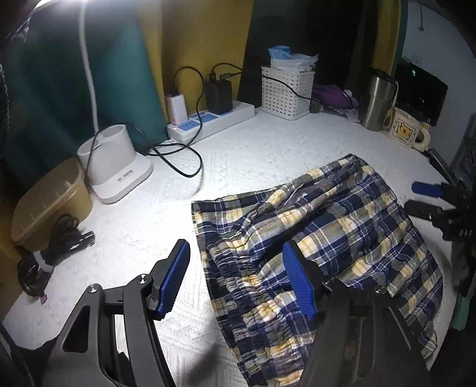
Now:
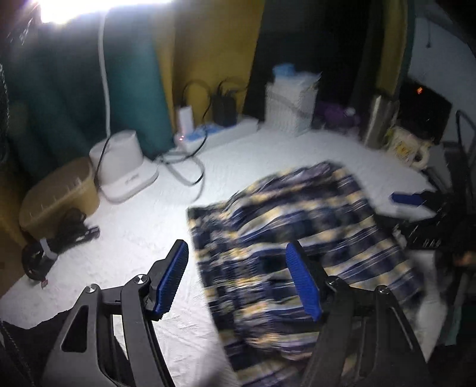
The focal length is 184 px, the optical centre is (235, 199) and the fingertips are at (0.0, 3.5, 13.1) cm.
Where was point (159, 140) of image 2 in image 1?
[152, 131]
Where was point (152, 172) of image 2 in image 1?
[146, 167]
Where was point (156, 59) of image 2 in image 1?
[144, 45]
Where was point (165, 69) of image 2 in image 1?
[154, 55]
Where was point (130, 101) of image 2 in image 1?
[117, 92]
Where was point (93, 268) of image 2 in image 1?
[91, 277]
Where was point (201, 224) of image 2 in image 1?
[210, 220]
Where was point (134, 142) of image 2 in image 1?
[124, 136]
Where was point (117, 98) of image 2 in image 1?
[103, 91]
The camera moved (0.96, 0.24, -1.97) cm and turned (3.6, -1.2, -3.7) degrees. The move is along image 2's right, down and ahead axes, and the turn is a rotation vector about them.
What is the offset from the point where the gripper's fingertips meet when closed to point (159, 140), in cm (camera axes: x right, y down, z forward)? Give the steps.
Match in image 1: (152, 131)
Lens distortion: too large to triangulate
Depth ≈ 30.8 cm
Right of the camera ≈ -14.1 cm
Down from the camera ≈ -10.9 cm
From the fingertips = (right, down, depth) - fingertips = (-14.1, -10.9, 30.8) - (0.0, 3.5, 13.1) = (-14.1, -14.4, 17.7) cm
Between the fingers? no
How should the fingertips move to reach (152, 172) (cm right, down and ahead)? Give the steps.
Match in image 1: (146, 167)
Lens distortion: small
Corrected for the turn = (146, 167) rotated by (-3.6, 1.2, 3.7) degrees = (153, 174)
Parallax in y = 174 - 172 = 2 px, too small to triangulate
Depth ≈ 27.8 cm
Right of the camera ≈ -13.7 cm
Down from the camera ≈ -4.4 cm
From the fingertips = (right, down, depth) - fingertips = (-13.7, -4.4, 27.8) - (0.0, 3.5, 13.1) = (-13.7, -7.9, 14.7) cm
Between the fingers? no
